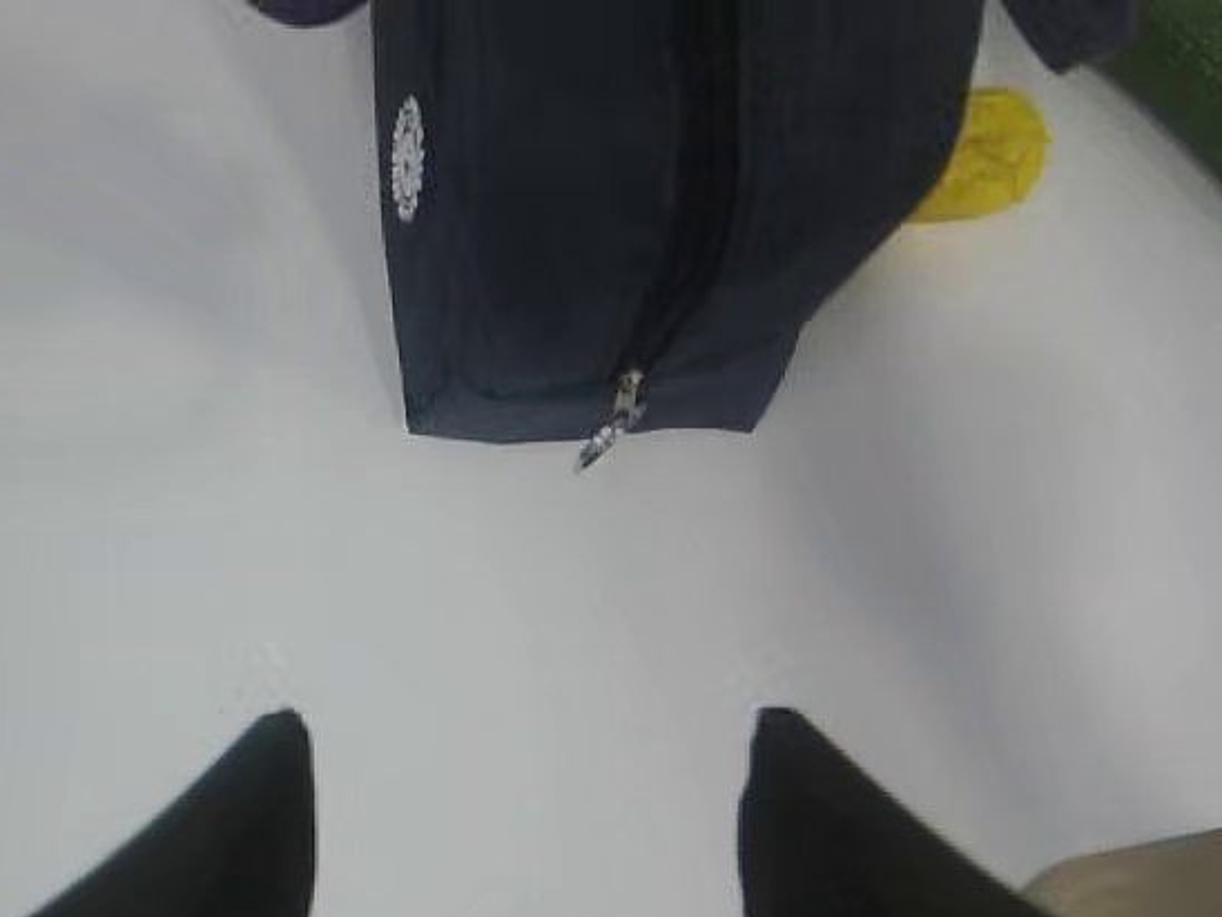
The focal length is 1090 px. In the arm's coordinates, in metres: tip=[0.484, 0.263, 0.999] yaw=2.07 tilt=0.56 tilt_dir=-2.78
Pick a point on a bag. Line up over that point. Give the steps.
Bag: pixel (641, 201)
Going straight down, the gripper lands at: (454, 743)
Error right in the image ≈ 0.040 m
Error up in the image ≈ 0.136 m
Image right, in the arm's axes = (cos(yaw), sin(yaw)) = (cos(2.07), sin(2.07)) = (-0.479, 0.878)
Image up, in the arm's axes = (-sin(yaw), cos(yaw)) = (-0.878, -0.479)
Move = error right × image right + error up × image up = 0.040 × (-0.479, 0.878) + 0.136 × (-0.878, -0.479) = (-0.139, -0.030) m
Target = tip + move = (0.484, 0.263) + (-0.139, -0.030) = (0.345, 0.233) m
Distance to move = √((-0.139)² + (-0.030)²) = 0.142 m
Already lined up (within 0.02 m)? 0.142 ≥ 0.02, so no
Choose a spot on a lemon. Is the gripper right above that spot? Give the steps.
Lemon: pixel (977, 159)
Going straight down, the gripper lands at: (454, 743)
Error right in the image ≈ 0.183 m
Error up in the image ≈ 0.206 m
Image right, in the arm's axes = (cos(yaw), sin(yaw)) = (cos(2.07), sin(2.07)) = (-0.479, 0.878)
Image up, in the arm's axes = (-sin(yaw), cos(yaw)) = (-0.878, -0.479)
Move = error right × image right + error up × image up = 0.183 × (-0.479, 0.878) + 0.206 × (-0.878, -0.479) = (-0.269, 0.062) m
Target = tip + move = (0.484, 0.263) + (-0.269, 0.062) = (0.215, 0.325) m
Distance to move = √((-0.269)² + 0.062²) = 0.276 m
Lined up (within 0.02 m)? 0.276 ≥ 0.02, so no
